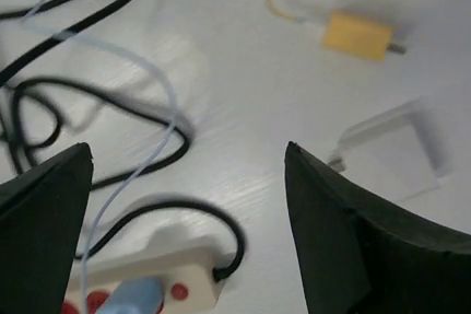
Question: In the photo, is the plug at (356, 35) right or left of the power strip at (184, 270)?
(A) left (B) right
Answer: B

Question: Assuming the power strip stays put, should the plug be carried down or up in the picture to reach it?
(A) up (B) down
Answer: B

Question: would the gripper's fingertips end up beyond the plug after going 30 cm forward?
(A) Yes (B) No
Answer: A

